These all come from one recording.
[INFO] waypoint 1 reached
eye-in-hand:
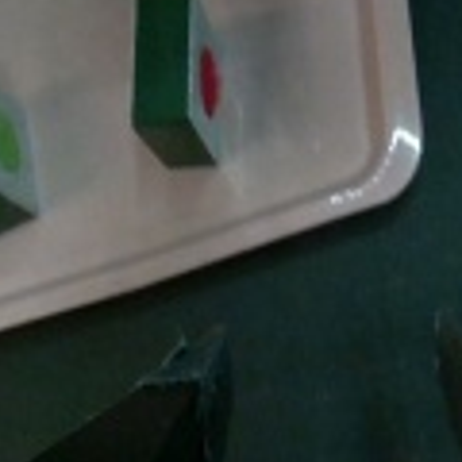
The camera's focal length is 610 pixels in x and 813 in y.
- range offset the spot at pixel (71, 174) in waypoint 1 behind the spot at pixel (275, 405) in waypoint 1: 4.4 cm
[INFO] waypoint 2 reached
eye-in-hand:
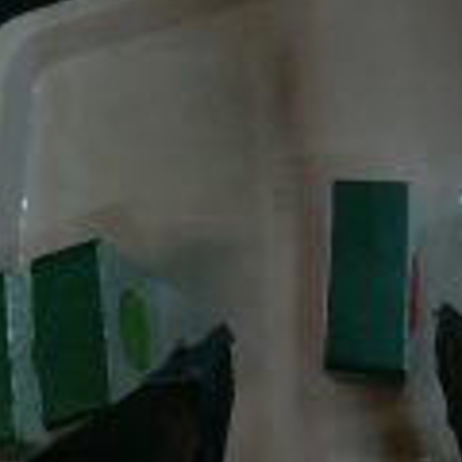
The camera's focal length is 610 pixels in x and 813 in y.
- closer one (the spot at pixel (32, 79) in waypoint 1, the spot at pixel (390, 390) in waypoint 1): the spot at pixel (390, 390) in waypoint 1
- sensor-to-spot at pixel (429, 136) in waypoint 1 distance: 23.0 cm
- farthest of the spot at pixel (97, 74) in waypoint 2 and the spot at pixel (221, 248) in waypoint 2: the spot at pixel (97, 74) in waypoint 2
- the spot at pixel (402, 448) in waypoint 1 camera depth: 20.8 cm
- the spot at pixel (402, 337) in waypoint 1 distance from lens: 21.7 cm
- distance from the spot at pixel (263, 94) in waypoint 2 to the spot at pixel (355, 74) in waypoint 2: 3.5 cm
